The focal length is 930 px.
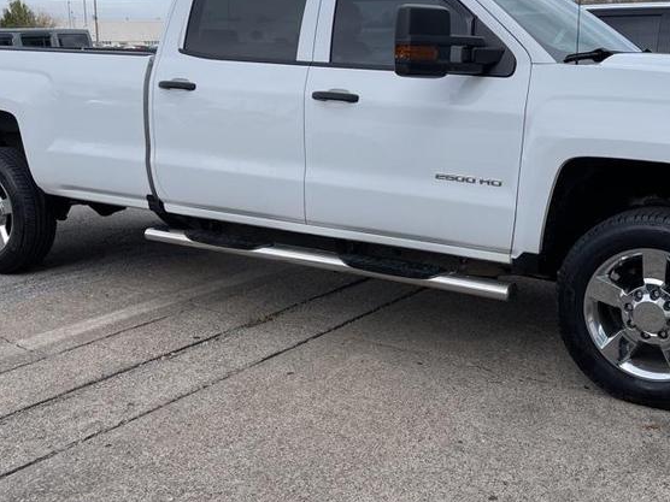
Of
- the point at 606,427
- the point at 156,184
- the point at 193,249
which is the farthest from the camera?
the point at 193,249

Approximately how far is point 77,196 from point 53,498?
9.59 ft

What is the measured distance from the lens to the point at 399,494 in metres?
3.51

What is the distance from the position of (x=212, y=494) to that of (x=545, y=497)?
124 centimetres

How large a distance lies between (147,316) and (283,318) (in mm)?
821

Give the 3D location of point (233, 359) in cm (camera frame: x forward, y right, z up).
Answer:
(493, -53, -56)

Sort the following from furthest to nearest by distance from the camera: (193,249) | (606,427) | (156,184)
(193,249) > (156,184) > (606,427)

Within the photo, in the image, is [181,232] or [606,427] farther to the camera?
[181,232]

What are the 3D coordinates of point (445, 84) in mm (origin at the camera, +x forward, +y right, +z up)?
(4421, 531, 802)

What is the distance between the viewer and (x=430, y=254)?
15.8ft

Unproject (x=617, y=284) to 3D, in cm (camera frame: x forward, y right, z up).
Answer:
(417, 129, -15)

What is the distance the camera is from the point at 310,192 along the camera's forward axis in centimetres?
495

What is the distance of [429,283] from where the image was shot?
4.61 meters

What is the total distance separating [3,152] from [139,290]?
136cm

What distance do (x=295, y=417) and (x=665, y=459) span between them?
62.5 inches

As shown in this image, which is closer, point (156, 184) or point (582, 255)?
point (582, 255)

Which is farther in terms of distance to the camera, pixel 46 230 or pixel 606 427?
pixel 46 230

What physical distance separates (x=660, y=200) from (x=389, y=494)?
6.24ft

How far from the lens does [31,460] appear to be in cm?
387

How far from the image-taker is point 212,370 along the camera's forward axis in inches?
188

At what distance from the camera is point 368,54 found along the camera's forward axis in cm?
477

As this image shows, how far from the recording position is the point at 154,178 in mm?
5592

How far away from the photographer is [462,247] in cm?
456
